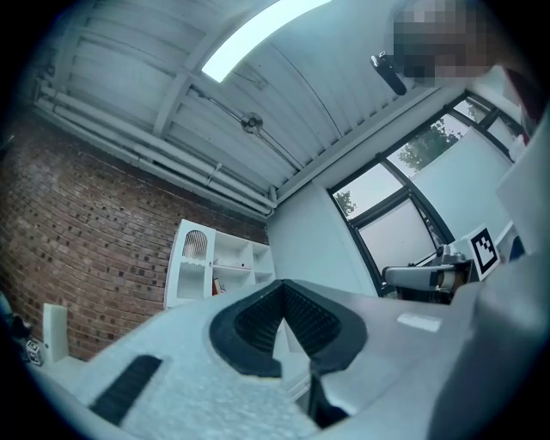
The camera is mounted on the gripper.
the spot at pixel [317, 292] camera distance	0.09 m
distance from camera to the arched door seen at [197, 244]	0.95 m
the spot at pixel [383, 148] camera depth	1.44 m
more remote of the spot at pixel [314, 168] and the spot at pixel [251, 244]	The spot at pixel [314, 168]
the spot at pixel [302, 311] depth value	0.08 m
